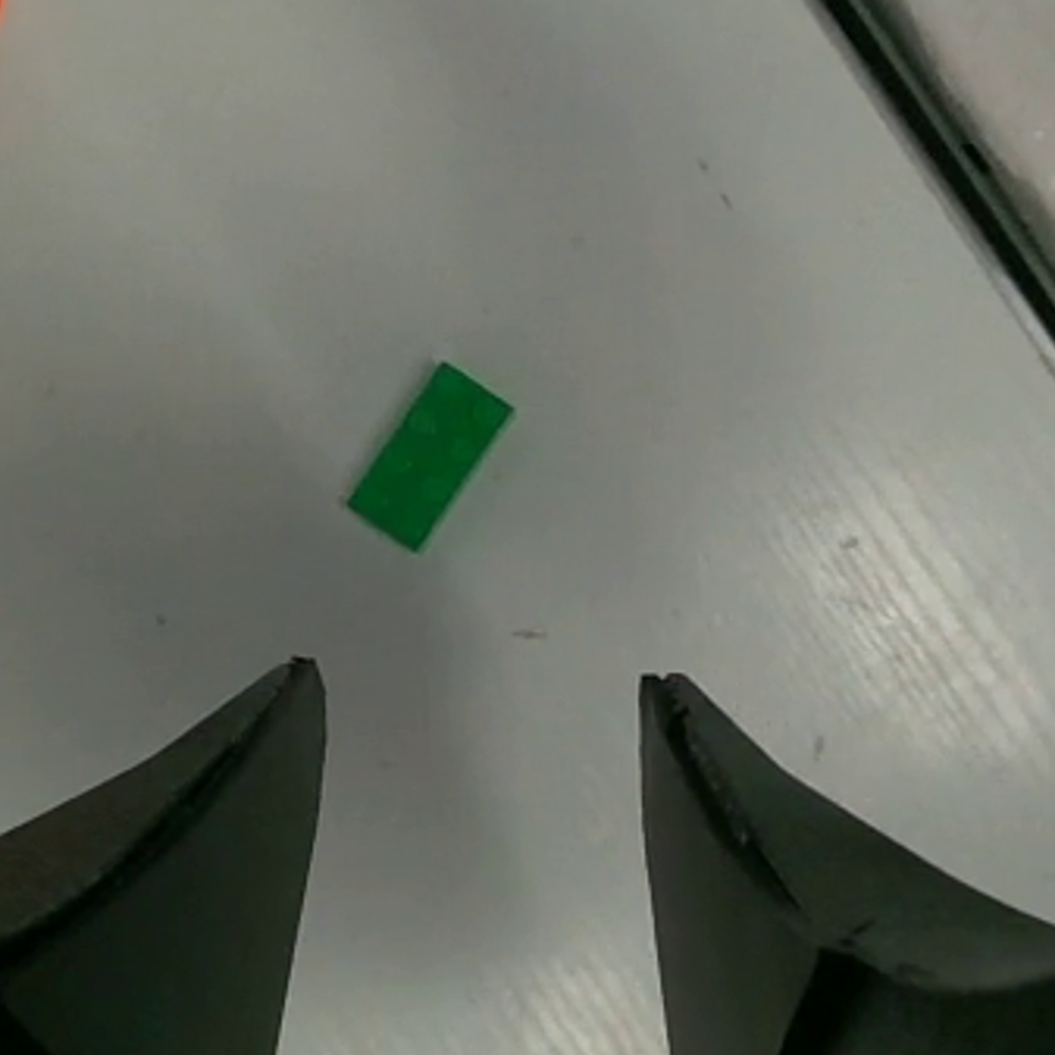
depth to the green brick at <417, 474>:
22 cm
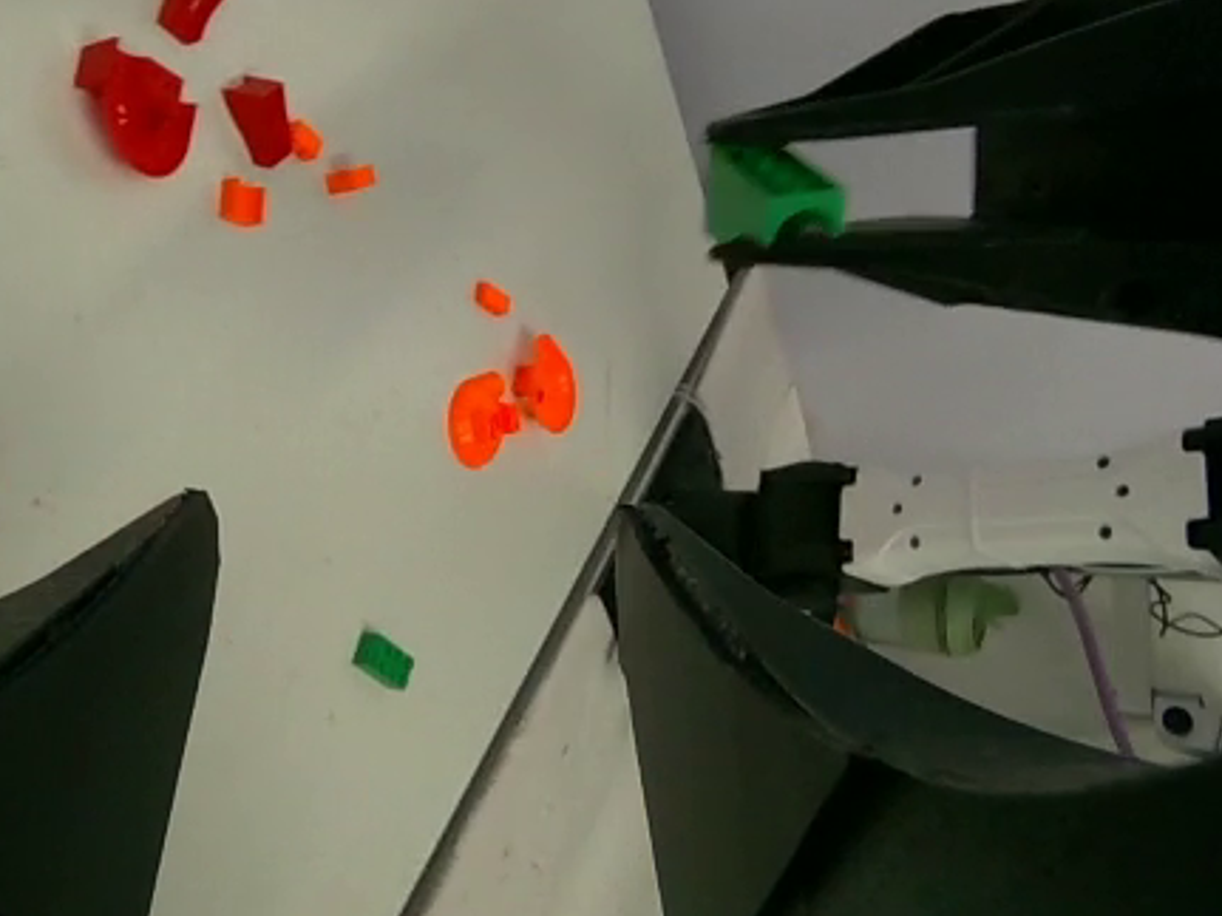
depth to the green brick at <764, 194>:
22 cm
